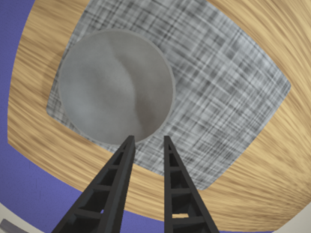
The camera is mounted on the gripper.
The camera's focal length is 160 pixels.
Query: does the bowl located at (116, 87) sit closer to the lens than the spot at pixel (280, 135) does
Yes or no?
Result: Yes.
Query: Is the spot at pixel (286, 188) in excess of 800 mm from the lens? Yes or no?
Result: No.
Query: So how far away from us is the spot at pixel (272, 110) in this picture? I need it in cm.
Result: 21.8 cm.
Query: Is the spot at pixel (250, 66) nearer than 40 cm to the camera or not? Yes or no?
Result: Yes.
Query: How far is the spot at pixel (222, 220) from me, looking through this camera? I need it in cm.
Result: 35.8 cm.
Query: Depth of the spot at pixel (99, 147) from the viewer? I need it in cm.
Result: 24.8 cm.
